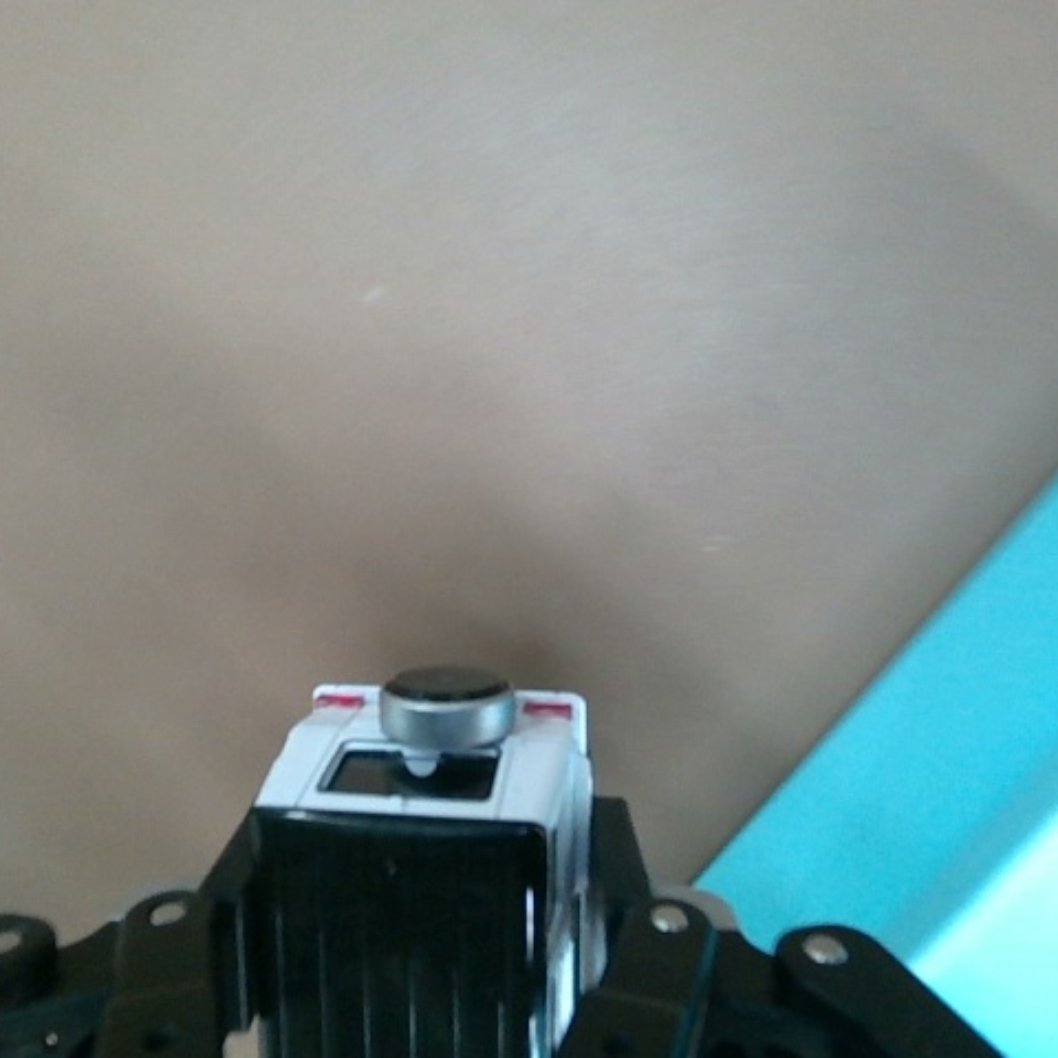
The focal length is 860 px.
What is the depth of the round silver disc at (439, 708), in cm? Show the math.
True size ≈ 2.2 cm
Opposite edges: (380, 708), (514, 708)
Size in pixels = 514 - 380 = 134 px
Depth = focal length * true size / size in pixels = 860 * 2.2 / 134 = 14.1 cm
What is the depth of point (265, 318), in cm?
24.3
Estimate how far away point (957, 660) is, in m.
0.22
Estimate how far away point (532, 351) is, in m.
0.24
